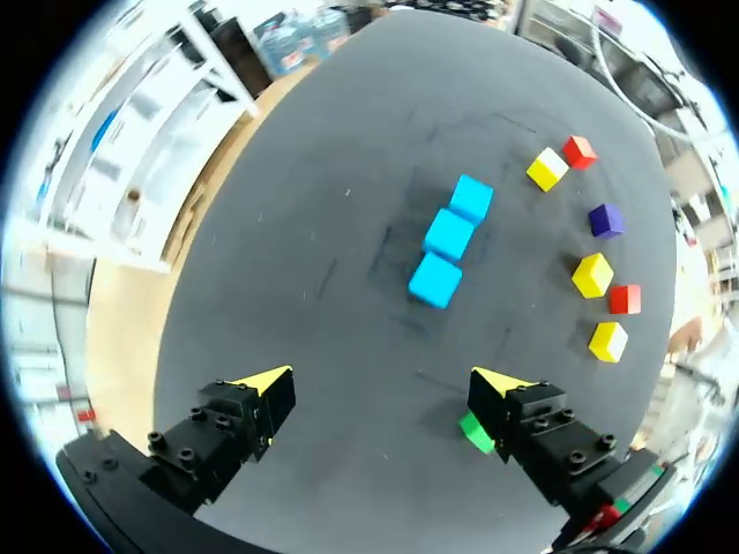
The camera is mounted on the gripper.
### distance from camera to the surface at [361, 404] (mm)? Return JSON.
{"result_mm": 190}

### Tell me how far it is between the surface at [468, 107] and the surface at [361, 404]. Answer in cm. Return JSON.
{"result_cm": 33.8}

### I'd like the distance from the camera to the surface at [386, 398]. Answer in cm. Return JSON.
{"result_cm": 19.0}

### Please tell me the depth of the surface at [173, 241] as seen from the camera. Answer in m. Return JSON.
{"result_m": 0.997}

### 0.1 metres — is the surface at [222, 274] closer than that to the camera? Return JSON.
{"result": false}

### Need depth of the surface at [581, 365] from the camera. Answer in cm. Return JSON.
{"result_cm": 17.5}

